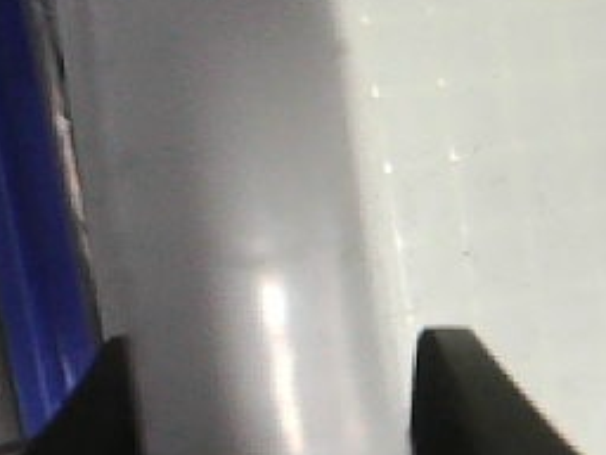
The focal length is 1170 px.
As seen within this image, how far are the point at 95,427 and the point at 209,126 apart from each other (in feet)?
0.099

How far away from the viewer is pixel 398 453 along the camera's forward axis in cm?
8.6

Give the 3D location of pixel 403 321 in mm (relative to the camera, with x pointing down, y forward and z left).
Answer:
(23, 297, -25)

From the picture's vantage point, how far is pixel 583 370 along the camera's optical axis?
301 mm

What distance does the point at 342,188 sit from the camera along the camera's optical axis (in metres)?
0.083

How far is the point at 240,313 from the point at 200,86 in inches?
0.63

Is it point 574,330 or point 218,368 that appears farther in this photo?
point 574,330

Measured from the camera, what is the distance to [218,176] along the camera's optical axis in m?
0.081

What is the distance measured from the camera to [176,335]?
0.081 m

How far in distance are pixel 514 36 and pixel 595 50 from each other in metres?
0.022

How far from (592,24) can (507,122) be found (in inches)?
1.34

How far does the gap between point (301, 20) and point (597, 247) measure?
231 millimetres

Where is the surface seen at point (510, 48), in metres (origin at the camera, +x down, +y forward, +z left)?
(-0.045, 0.293, -0.052)

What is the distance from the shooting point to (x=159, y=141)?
3.19 inches

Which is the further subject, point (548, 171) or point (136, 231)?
point (548, 171)

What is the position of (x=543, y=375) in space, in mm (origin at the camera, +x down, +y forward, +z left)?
(37, 299, -60)

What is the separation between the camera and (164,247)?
8.0 cm

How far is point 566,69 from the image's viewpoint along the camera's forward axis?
296 mm

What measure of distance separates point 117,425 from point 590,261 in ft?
0.724

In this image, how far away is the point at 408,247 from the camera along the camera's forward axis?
295 millimetres

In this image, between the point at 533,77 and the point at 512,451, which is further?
the point at 533,77
